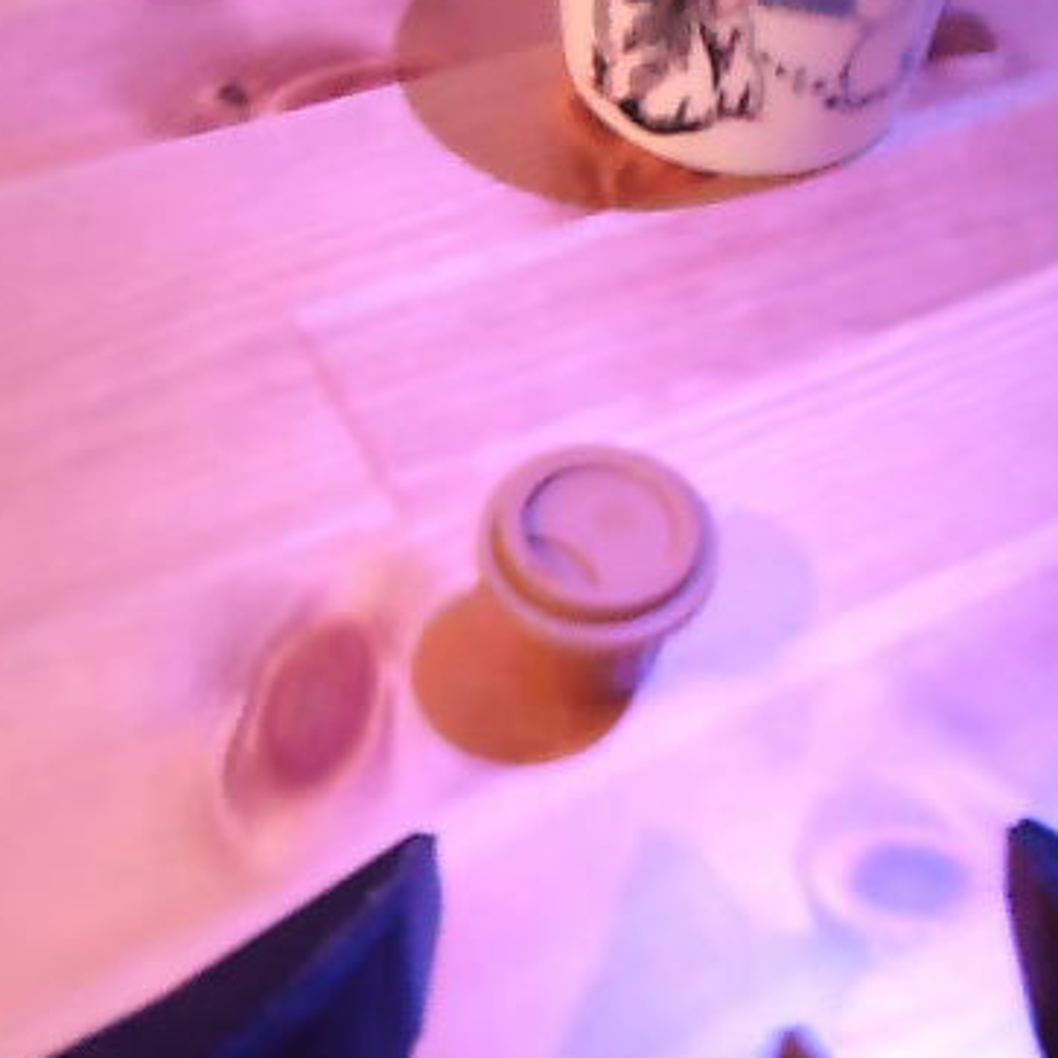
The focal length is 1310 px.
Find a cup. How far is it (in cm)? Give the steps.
Position in the image: (750, 10)
Edge pixels: (561, 20), (937, 20)
Size in pixels = 937 - 561 = 376 px
True size ≈ 6.9 cm
Distance from the camera = focal length × true size / size in pixels = 1310 × 6.9 / 376 = 24.0 cm
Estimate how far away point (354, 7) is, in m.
0.268
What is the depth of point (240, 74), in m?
0.253
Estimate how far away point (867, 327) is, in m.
0.235
